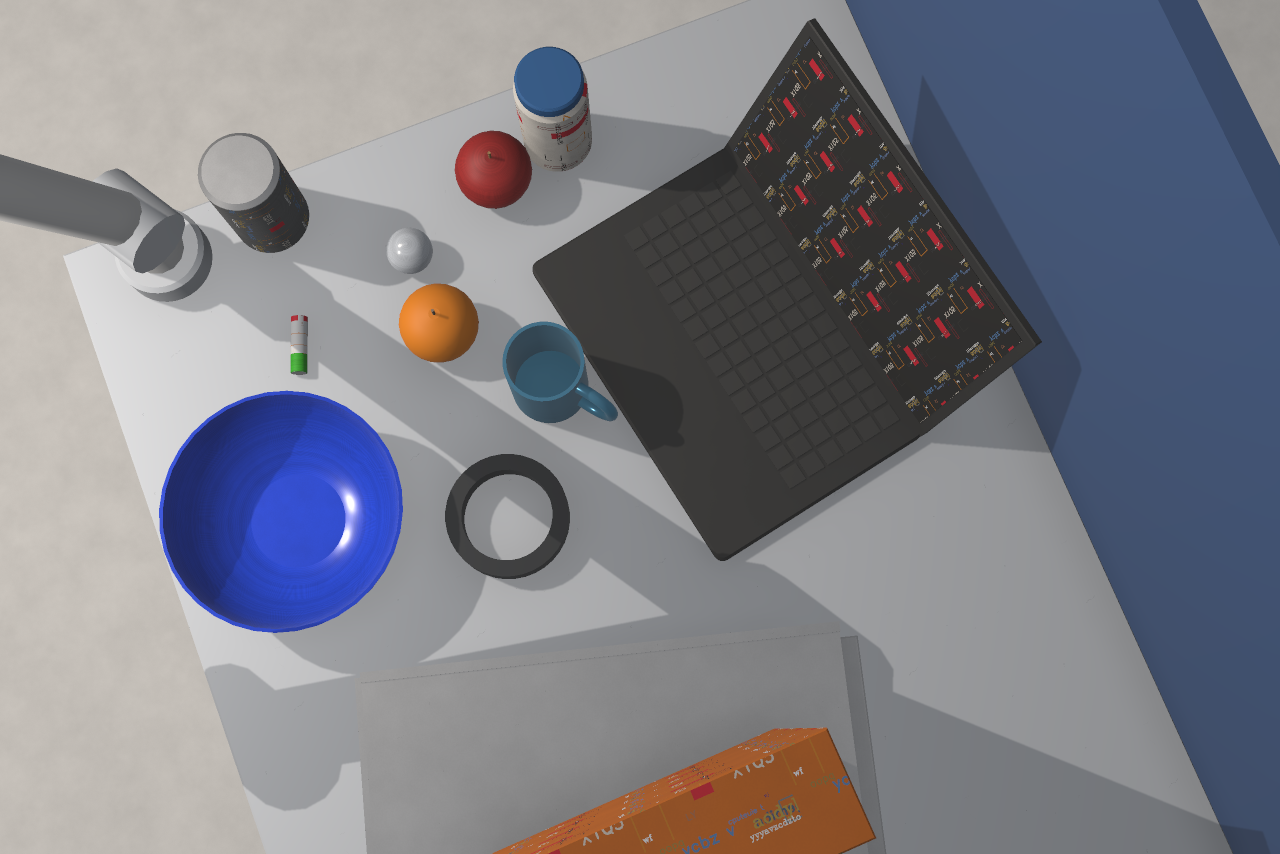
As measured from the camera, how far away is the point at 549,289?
4.440ft

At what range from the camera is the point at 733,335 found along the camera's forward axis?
1.344 metres

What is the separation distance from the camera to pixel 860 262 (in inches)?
50.80

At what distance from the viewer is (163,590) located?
2189mm

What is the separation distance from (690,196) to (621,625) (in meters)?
0.376

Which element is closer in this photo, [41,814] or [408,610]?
[408,610]

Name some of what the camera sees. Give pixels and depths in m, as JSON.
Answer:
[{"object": "mug", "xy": [549, 373], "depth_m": 1.347}, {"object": "bowl", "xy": [280, 511], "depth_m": 1.326}]

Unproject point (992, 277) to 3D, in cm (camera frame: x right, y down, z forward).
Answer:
(26.4, -11.2, 117.3)

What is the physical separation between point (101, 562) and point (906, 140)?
1.353 m

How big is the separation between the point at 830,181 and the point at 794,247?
0.314 ft

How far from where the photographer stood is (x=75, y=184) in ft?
3.751

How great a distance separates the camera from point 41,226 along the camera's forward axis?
112.4 centimetres

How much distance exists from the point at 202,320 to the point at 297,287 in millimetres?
87

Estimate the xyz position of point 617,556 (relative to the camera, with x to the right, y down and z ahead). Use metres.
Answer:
(-0.019, 0.109, 1.321)

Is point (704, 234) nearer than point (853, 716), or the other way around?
point (853, 716)

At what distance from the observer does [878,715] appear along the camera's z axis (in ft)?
4.249

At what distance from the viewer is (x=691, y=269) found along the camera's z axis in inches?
53.35

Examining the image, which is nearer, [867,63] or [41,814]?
[867,63]
